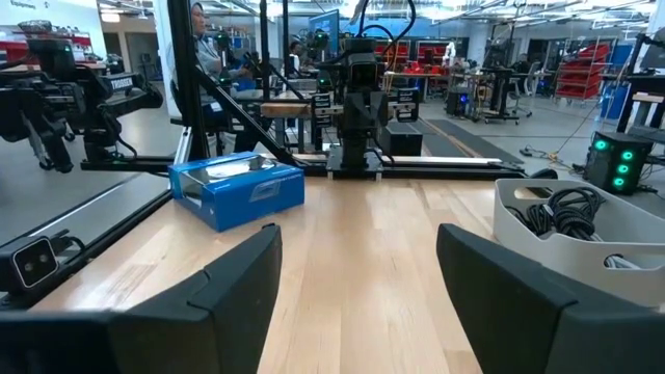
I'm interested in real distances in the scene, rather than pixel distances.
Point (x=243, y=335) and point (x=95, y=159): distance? Roughly 0.888 metres.
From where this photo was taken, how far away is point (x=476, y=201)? Roughly 0.629 metres.
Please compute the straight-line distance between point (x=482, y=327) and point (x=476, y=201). Roughly 0.594 metres.
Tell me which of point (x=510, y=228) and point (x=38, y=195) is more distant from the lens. Point (x=38, y=195).
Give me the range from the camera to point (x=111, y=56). Roughly 4.028 metres.
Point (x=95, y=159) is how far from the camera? Roughly 0.776 metres.
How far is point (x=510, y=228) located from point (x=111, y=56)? Roughly 4.888 metres.
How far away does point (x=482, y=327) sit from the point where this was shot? Roughly 0.082 metres.
